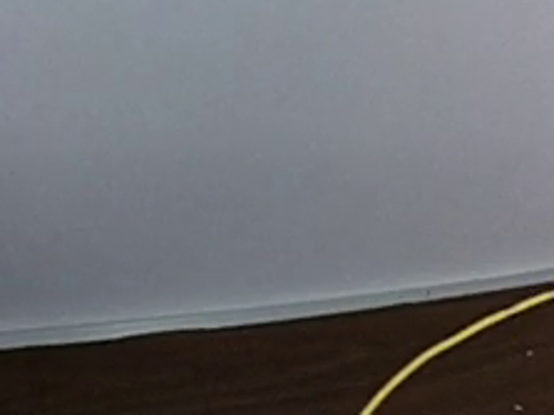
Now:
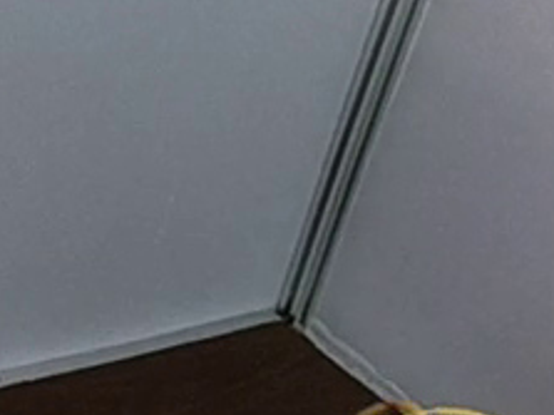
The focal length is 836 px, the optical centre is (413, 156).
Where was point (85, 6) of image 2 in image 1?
[536, 24]
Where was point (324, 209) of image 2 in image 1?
out of view
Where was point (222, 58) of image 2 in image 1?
out of view
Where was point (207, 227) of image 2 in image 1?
out of view
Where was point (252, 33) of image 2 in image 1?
out of view
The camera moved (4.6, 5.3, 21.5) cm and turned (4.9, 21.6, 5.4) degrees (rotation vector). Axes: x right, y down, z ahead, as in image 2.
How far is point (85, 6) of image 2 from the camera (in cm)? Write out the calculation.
Match in image 1: (536, 24)
Lens distortion: too large to triangulate
Depth by eye ≈ 56.4 cm
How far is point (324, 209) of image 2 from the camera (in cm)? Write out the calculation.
Match in image 1: out of view, so can't triangulate
Depth by eye ≈ 87.9 cm
